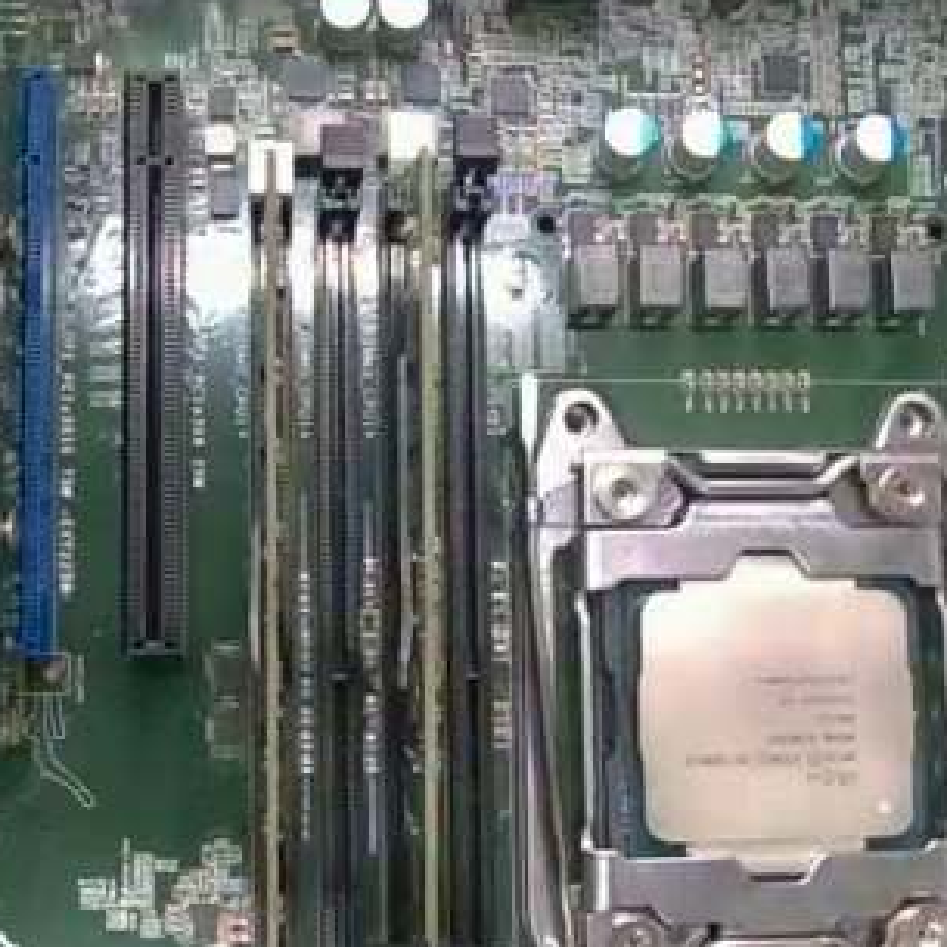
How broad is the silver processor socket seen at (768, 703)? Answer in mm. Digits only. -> 44
